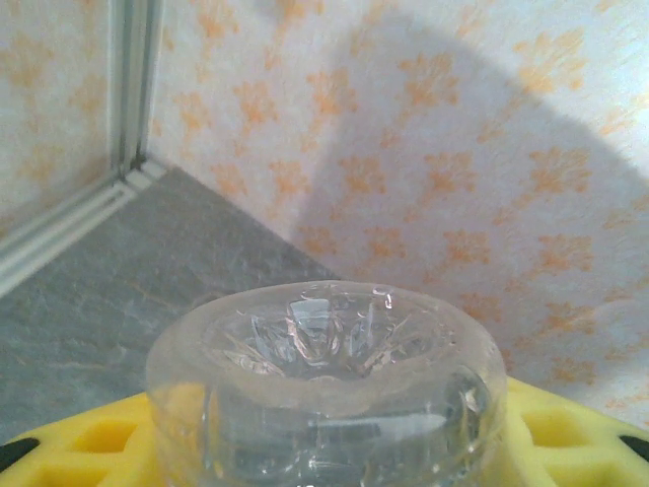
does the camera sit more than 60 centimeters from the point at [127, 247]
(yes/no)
No

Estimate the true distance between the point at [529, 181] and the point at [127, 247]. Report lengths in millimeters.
It comes to 432 millimeters.

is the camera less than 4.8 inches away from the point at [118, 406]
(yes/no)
Yes

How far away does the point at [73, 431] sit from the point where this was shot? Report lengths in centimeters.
7.0 centimeters from the camera.

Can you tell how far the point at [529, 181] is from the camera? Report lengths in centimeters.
Roughly 37.2 centimeters.

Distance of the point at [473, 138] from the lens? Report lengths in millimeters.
369 millimeters from the camera.

